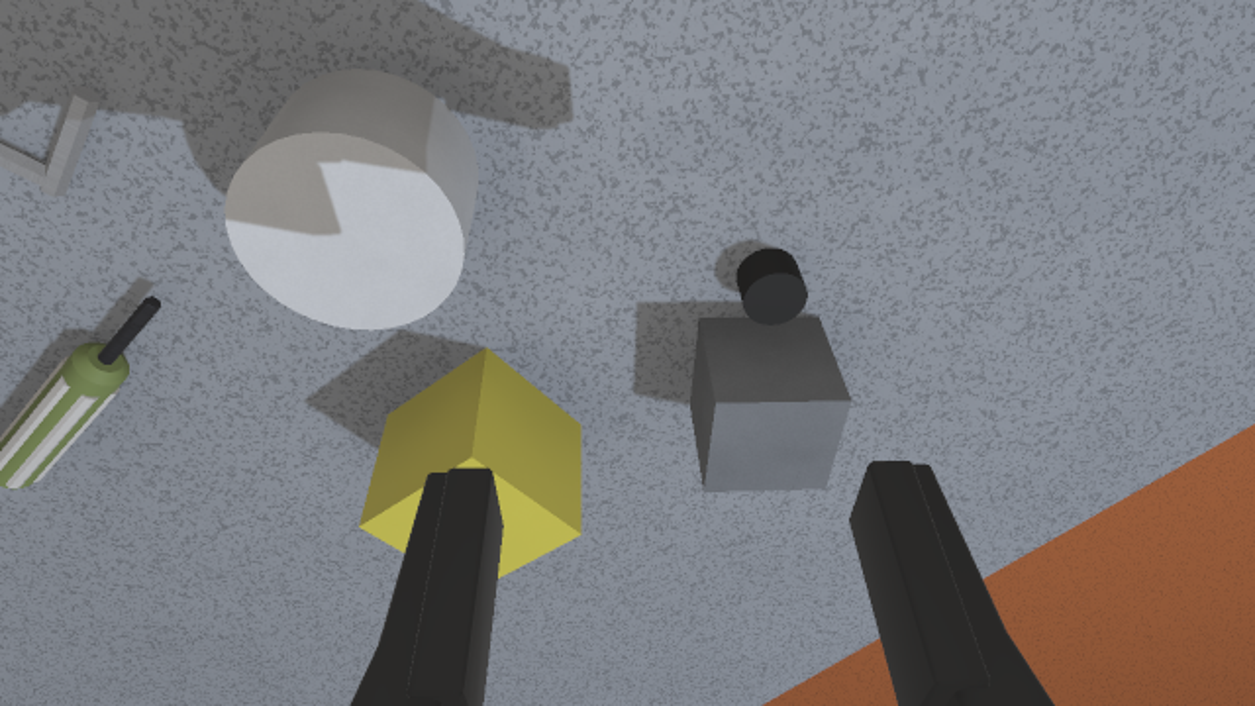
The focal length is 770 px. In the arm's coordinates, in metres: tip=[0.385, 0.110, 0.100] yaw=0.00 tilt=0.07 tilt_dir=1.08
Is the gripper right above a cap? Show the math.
Cap: at (771, 287)
Spot straight below the gripper: (638, 178)
Gap right in the picture: about 0.039 m
Gap up in the picture: about -0.029 m
Picture right, in the arm's axes = (cos(yaw), sin(yaw)) = (cos(0.00), sin(0.00)) = (1.000, 0.000)
Picture up, in the arm's axes = (-sin(yaw), cos(yaw)) = (0.000, 1.000)
Move = gap right * picture right + gap up * picture up = 0.039 * (1.000, 0.000) + (-0.029) * (0.000, 1.000) = (0.039, -0.029) m
Target = tip + move = (0.385, 0.110) + (0.039, -0.029) = (0.424, 0.081) m
Length of the move = sqrt(0.039^2 + (-0.029)^2) = 0.049 m
Lined up (within 0.02 m)? 0.049 >= 0.02, so no
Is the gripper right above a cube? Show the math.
Cube: at (765, 404)
Spot straight below the gripper: (638, 178)
Gap right in the picture: about 0.035 m
Gap up in the picture: about -0.052 m
Picture right, in the arm's axes = (cos(yaw), sin(yaw)) = (cos(0.00), sin(0.00)) = (1.000, 0.000)
Picture up, in the arm's axes = (-sin(yaw), cos(yaw)) = (0.000, 1.000)
Move = gap right * picture right + gap up * picture up = 0.035 * (1.000, 0.000) + (-0.052) * (0.000, 1.000) = (0.035, -0.052) m
Target = tip + move = (0.385, 0.110) + (0.035, -0.052) = (0.420, 0.058) m
Length of the move = sqrt(0.035^2 + (-0.052)^2) = 0.063 m
Lined up (within 0.02 m)? 0.063 >= 0.02, so no
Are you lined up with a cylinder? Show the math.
Cylinder: at (355, 201)
Spot straight below the gripper: (638, 178)
Gap right in the picture: about -0.067 m
Gap up in the picture: about 0.016 m (measured in the arm's xy plane; from this camera angle, the point appears below the landing spot)
Picture right, in the arm's axes = (cos(yaw), sin(yaw)) = (cos(0.00), sin(0.00)) = (1.000, 0.000)
Picture up, in the arm's axes = (-sin(yaw), cos(yaw)) = (0.000, 1.000)
Move = gap right * picture right + gap up * picture up = -0.067 * (1.000, 0.000) + 0.016 * (0.000, 1.000) = (-0.067, 0.016) m
Target = tip + move = (0.385, 0.110) + (-0.067, 0.016) = (0.318, 0.126) m
Length of the move = sqrt((-0.067)^2 + 0.016^2) = 0.069 m
Lined up (within 0.02 m)? 0.069 >= 0.02, so no
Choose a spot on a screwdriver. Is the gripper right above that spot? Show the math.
Screwdriver: at (67, 403)
Spot straight below the gripper: (638, 178)
Gap right in the picture: about -0.178 m
Gap up in the picture: about -0.063 m
Picture right, in the arm's axes = (cos(yaw), sin(yaw)) = (cos(0.00), sin(0.00)) = (1.000, 0.000)
Picture up, in the arm's axes = (-sin(yaw), cos(yaw)) = (0.000, 1.000)
Move = gap right * picture right + gap up * picture up = -0.178 * (1.000, 0.000) + (-0.063) * (0.000, 1.000) = (-0.178, -0.063) m
Target = tip + move = (0.385, 0.110) + (-0.178, -0.063) = (0.207, 0.047) m
Length of the move = sqrt((-0.178)^2 + (-0.063)^2) = 0.189 m
Lined up (within 0.02 m)? 0.189 >= 0.02, so no
